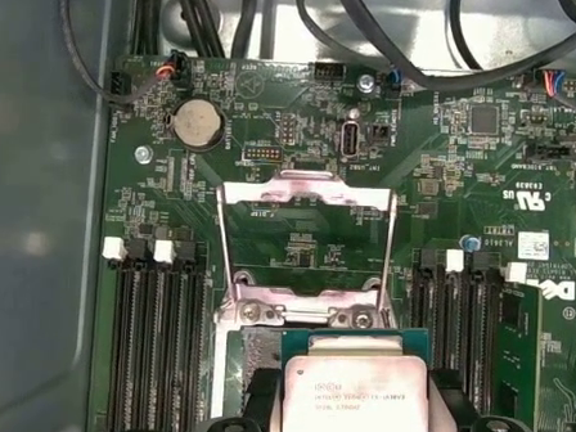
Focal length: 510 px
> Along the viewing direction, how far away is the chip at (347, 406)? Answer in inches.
5.9 inches.
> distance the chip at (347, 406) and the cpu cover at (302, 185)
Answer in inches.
Looks like 3.8 inches.
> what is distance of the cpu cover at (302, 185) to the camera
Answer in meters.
The depth is 0.216 meters.
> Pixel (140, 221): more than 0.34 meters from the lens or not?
No
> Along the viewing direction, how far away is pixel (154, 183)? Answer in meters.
About 0.223 meters.
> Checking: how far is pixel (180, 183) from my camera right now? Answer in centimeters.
Close to 22.3 centimeters.
